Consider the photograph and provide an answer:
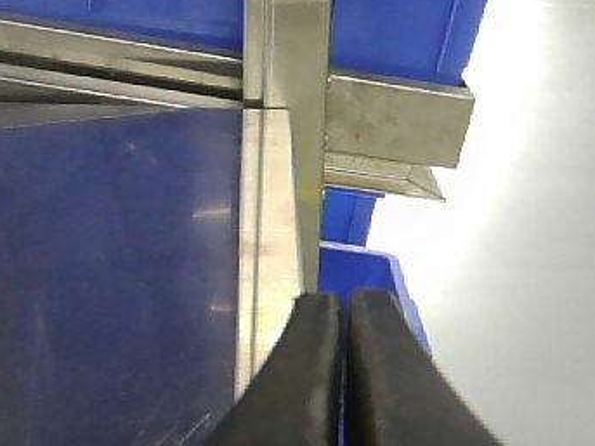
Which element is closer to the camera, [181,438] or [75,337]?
[181,438]

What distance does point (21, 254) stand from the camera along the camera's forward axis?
0.46 meters

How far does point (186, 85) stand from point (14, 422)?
384mm

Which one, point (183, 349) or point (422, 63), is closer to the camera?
point (183, 349)

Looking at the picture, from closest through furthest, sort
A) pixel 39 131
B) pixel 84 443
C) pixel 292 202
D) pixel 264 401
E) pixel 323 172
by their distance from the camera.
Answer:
pixel 264 401 → pixel 84 443 → pixel 292 202 → pixel 39 131 → pixel 323 172

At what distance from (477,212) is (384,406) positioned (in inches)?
83.83

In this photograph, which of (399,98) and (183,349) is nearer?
(183,349)

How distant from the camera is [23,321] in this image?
402 millimetres

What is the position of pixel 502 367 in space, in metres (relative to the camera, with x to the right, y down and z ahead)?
(0.386, 0.269, 1.636)

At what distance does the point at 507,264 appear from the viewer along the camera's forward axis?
1.95 metres

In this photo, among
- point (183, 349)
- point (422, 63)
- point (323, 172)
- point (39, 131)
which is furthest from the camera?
point (422, 63)

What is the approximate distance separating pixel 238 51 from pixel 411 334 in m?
0.62

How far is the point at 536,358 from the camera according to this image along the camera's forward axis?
1.66 m

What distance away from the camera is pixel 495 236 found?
6.755 ft

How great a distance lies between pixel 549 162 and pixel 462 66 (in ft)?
5.96

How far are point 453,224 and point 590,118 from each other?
92.9cm

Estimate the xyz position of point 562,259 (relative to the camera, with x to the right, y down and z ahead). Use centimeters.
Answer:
(61.5, 8.4, 198.2)

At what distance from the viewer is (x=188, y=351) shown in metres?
0.39

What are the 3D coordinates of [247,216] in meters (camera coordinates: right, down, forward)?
(-0.029, -0.004, 0.502)

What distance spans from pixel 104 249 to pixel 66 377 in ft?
0.35

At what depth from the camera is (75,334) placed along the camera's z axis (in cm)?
39.6

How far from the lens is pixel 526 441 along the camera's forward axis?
1.47 metres

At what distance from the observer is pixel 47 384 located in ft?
1.20
